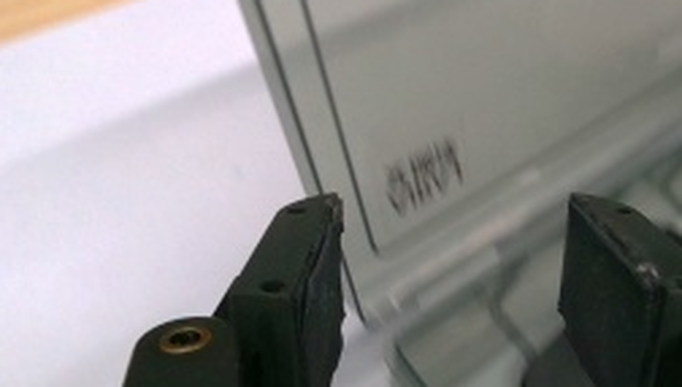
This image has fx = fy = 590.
From this vantage point, how far off is the point at 52,4 (metres)?
=> 0.318 metres
How far back from the lens is the point at 220,20 (metres)?
=> 0.286 metres
Compute the depth of the point at 136,41 in camera coordinates. (Unit: metres)
=> 0.277 metres
